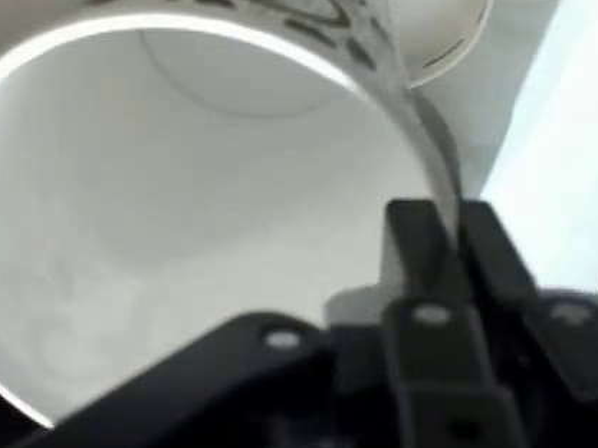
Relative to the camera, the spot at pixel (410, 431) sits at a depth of 3.9 inches.
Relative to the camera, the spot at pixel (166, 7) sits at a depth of 5.8 inches.
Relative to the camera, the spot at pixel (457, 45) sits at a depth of 11.3 inches.
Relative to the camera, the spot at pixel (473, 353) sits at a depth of 4.7 inches.
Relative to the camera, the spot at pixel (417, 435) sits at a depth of 3.9 inches.
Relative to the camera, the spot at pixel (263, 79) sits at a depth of 9.8 inches.
